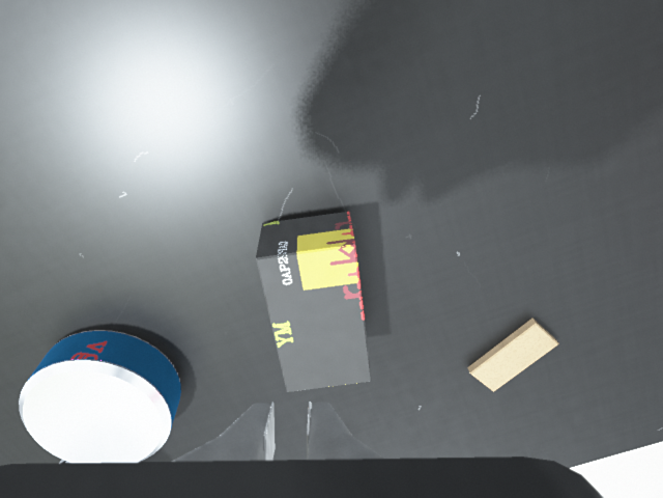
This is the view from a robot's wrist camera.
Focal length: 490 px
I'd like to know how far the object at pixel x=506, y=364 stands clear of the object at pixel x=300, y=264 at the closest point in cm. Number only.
7

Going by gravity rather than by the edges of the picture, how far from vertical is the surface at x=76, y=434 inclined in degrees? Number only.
90

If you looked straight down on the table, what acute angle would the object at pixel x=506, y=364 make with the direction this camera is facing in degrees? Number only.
47

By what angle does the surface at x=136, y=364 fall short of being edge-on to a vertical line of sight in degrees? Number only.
0

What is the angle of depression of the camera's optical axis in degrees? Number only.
62

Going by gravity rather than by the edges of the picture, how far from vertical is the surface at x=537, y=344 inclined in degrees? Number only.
90

